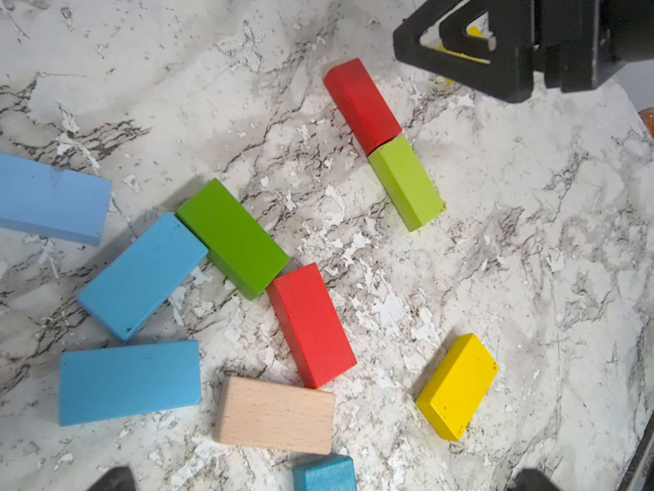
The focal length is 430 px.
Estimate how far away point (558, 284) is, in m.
0.368
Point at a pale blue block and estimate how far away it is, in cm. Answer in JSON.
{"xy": [8, 192], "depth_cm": 18.8}
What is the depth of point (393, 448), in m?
0.256
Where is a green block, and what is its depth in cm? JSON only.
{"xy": [245, 253], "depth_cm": 23.0}
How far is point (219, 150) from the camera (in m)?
0.257
